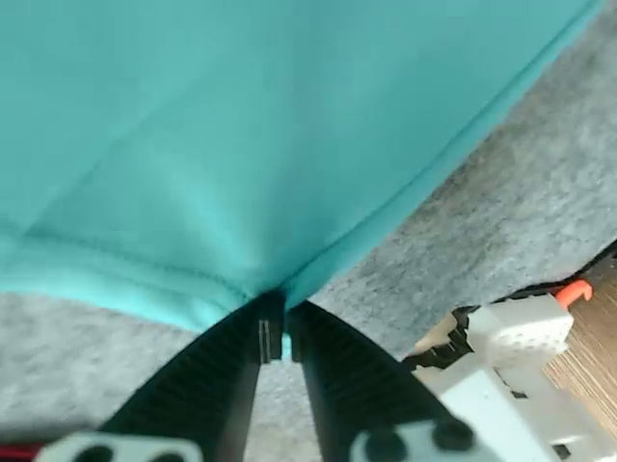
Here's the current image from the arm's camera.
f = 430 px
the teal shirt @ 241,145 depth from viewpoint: 96 mm
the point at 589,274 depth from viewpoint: 223 mm
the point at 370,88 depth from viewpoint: 99 mm
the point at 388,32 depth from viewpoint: 94 mm
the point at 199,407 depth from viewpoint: 86 mm
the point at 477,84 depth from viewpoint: 113 mm
